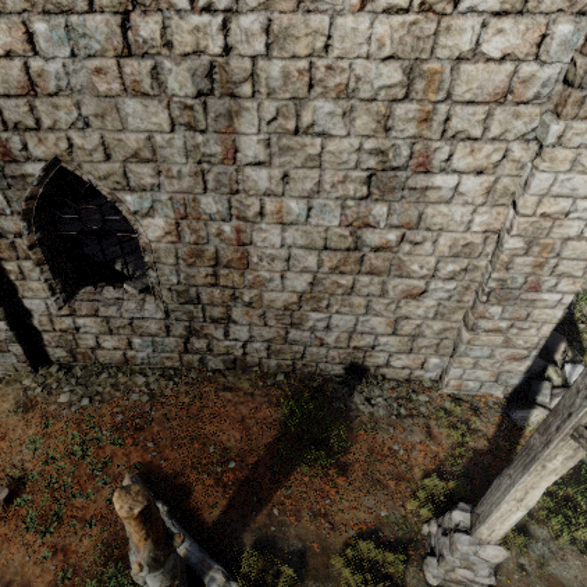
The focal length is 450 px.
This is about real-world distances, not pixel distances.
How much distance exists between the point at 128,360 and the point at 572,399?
772 centimetres

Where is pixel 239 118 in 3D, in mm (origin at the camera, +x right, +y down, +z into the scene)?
(-688, -2220, 5394)

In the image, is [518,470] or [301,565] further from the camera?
[301,565]

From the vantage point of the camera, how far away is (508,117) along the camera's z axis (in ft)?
17.6

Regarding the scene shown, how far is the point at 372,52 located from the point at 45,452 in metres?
8.26

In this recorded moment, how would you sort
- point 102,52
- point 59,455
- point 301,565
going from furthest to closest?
point 59,455
point 301,565
point 102,52

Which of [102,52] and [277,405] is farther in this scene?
[277,405]

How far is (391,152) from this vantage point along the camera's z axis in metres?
5.70

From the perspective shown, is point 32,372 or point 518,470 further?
point 32,372

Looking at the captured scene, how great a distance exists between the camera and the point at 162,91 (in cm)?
515

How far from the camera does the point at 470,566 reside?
6.37 meters

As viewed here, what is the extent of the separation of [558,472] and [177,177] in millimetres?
5479

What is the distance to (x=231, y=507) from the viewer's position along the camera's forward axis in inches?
294

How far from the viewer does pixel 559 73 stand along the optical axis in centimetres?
497

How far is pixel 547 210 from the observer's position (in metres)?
5.95

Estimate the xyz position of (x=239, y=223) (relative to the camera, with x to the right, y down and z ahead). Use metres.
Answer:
(-0.83, -1.08, 6.59)

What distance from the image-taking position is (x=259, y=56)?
485 centimetres

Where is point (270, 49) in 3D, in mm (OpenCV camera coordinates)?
(-268, -2781, 4790)

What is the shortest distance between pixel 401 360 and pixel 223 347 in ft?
11.2

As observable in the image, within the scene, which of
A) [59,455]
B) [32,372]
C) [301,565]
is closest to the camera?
[301,565]

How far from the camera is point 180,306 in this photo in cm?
799

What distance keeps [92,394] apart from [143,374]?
104 cm

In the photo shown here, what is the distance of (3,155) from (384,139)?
5217 mm
